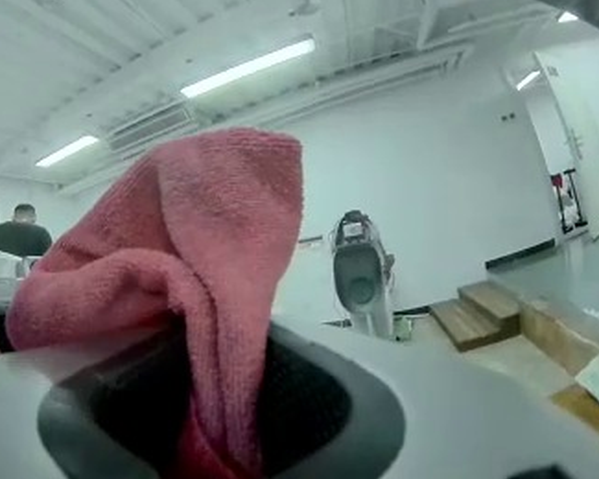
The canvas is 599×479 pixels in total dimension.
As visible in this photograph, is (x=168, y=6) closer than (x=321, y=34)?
Yes

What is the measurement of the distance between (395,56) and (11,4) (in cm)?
372.9

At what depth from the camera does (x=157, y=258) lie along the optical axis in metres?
0.085

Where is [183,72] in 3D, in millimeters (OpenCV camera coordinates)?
(-1074, -1609, 2197)

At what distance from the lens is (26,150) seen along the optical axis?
2.290 metres

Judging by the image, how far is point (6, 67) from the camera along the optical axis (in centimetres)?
120.0

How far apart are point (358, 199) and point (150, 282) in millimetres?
3321

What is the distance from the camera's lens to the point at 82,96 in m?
1.993

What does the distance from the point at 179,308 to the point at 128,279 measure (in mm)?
20

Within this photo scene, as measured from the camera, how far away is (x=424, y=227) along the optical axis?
3199 millimetres

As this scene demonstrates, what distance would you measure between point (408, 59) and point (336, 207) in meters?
1.851

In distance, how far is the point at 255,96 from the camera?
10.439 ft

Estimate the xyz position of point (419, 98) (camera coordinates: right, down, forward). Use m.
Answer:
(1.522, -1.606, 3.092)

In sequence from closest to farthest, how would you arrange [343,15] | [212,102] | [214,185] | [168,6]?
[214,185], [168,6], [343,15], [212,102]

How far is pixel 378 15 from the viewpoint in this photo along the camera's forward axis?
2178 millimetres

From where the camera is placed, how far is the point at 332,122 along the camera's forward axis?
3256 mm

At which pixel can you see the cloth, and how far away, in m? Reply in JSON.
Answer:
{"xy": [188, 266], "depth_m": 0.088}

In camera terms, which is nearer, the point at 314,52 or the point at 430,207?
the point at 314,52
